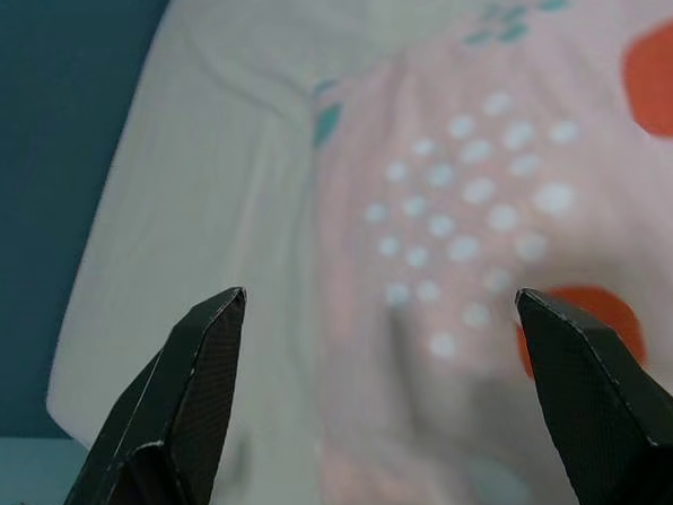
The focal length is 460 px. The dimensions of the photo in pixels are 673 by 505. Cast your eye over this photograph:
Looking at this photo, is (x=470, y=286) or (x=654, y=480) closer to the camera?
(x=654, y=480)

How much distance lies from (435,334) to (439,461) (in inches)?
2.46

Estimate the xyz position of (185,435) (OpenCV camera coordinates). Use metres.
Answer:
(-0.024, 0.029, 0.075)

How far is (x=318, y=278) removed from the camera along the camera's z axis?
0.338 m

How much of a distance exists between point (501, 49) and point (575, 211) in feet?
0.406

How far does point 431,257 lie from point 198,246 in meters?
0.299

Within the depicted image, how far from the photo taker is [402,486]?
242mm

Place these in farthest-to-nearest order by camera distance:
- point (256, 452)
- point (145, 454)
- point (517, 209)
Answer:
point (256, 452), point (517, 209), point (145, 454)

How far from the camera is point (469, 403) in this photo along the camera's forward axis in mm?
226

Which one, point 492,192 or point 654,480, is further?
point 492,192

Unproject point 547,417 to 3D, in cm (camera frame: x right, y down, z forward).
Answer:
(4.6, 3.6, 9.9)

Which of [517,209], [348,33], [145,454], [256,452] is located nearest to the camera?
[145,454]

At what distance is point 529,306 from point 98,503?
93mm

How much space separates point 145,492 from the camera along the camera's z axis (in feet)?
0.228

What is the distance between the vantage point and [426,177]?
0.924 feet

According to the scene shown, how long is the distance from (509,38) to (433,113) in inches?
2.53

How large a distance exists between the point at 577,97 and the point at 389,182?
11.8 centimetres

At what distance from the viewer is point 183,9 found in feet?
2.583

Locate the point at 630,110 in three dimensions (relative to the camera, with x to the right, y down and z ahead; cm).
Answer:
(14.6, -7.1, 22.3)

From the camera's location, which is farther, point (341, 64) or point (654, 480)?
point (341, 64)

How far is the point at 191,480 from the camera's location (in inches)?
2.99

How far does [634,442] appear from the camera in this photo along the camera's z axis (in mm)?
69

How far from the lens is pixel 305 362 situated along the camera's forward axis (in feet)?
1.082
